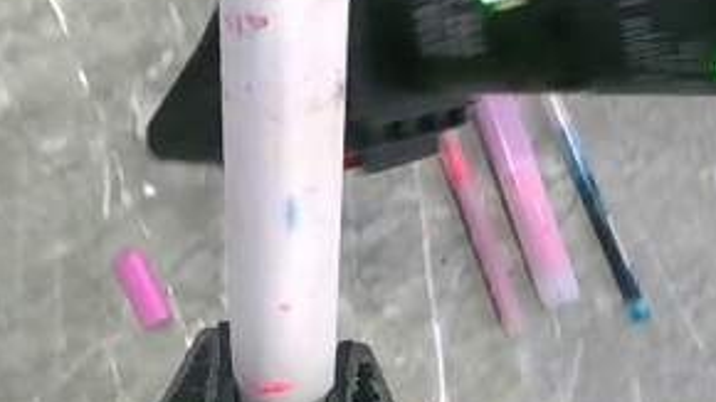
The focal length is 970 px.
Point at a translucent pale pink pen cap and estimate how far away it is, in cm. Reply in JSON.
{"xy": [149, 299], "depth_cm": 38.7}
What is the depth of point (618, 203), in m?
0.550
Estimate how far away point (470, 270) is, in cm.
48.2
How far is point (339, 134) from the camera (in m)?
0.098
